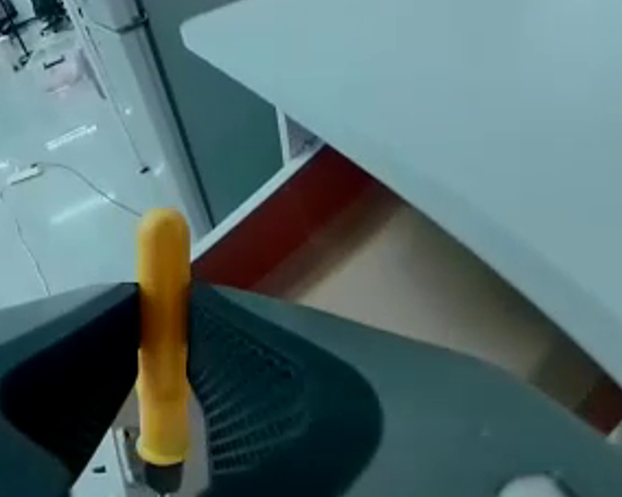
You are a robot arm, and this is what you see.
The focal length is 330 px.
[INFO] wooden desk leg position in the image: no wooden desk leg in view
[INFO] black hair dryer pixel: no black hair dryer in view
[INFO] screwdriver pixel: <158, 320>
[INFO] the point at <66, 125> distance from viewpoint: 139.2 cm
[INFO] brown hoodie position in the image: not in this picture
